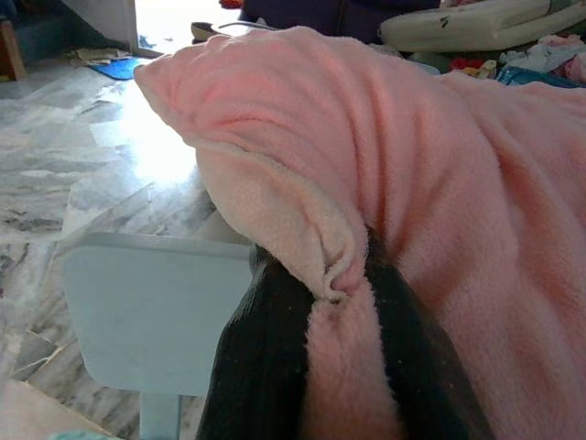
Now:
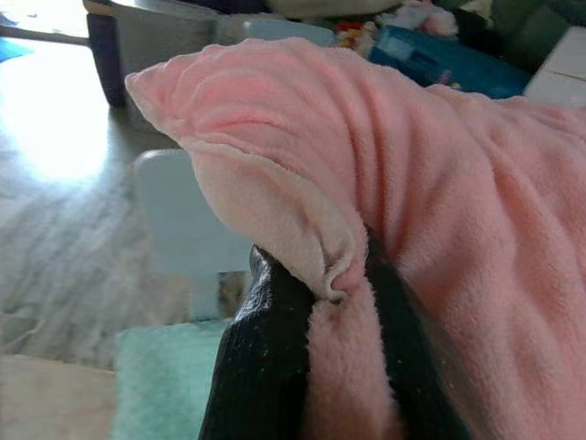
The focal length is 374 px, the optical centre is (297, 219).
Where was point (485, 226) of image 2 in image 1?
moved
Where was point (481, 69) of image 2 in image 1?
out of view
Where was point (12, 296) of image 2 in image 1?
[43, 314]
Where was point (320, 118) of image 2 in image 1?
moved
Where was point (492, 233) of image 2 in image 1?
moved
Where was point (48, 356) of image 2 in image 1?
[50, 391]
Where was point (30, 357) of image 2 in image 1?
[34, 389]
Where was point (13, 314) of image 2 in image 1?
[38, 334]
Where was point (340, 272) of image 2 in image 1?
moved
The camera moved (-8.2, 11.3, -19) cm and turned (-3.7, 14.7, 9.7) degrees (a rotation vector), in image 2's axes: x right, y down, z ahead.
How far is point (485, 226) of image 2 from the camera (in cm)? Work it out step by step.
Same point in image 1: it moved, so can't triangulate
Depth by eye: about 8.5 cm
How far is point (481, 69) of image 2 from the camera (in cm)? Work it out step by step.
Same point in image 1: out of view, so can't triangulate
Depth by eye: about 96.2 cm
